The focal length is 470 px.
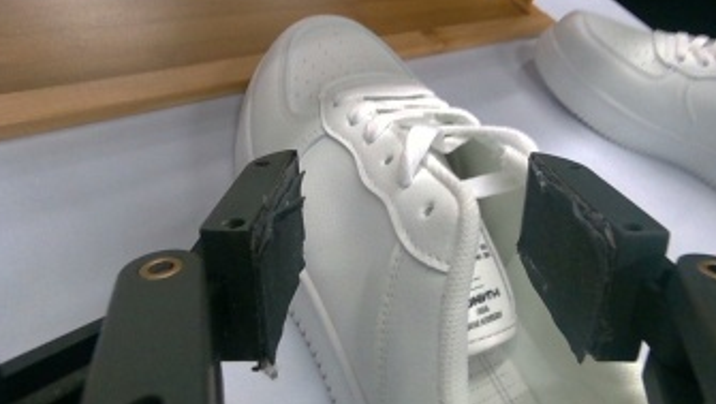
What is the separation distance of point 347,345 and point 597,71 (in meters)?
0.29

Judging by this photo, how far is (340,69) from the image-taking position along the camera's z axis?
0.22 metres

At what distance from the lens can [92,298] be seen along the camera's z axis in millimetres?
190

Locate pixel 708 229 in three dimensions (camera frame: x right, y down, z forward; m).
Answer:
(0.257, 0.021, 0.324)

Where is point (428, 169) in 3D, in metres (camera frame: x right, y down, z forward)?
(0.022, -0.010, 0.144)

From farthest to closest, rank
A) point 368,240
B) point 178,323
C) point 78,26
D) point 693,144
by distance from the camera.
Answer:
point 693,144
point 78,26
point 368,240
point 178,323

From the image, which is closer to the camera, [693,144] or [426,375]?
[426,375]

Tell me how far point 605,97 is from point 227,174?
27.5 cm

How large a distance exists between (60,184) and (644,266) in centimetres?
22.9

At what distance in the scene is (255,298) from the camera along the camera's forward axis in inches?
3.19

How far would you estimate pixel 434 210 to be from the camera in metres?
0.13

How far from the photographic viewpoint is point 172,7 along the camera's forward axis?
0.30 m

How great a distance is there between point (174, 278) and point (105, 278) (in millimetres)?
145

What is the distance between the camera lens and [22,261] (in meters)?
0.19

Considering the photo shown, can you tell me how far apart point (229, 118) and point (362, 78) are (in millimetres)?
90

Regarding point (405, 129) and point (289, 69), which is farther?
point (289, 69)

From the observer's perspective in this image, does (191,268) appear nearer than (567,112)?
Yes

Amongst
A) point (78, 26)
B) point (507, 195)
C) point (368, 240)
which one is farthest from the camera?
point (78, 26)

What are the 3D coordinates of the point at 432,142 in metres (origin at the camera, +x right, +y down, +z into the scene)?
(0.026, -0.020, 0.157)

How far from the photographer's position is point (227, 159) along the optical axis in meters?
0.25

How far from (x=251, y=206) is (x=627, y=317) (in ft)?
0.23

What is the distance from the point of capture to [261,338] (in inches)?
3.30

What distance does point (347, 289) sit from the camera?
0.16 m
